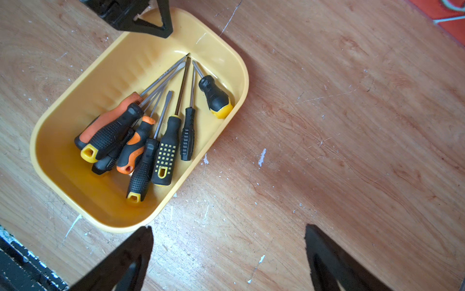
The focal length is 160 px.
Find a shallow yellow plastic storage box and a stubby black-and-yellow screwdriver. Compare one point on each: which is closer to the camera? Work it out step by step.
Shallow yellow plastic storage box: pixel (107, 68), depth ≈ 21.2 cm
Stubby black-and-yellow screwdriver: pixel (216, 98), depth ≈ 24.0 cm
Depths: 21.2 < 24.0
Closer to the camera: shallow yellow plastic storage box
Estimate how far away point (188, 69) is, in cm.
27.1
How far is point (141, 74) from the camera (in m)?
0.257
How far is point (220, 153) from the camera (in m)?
0.257
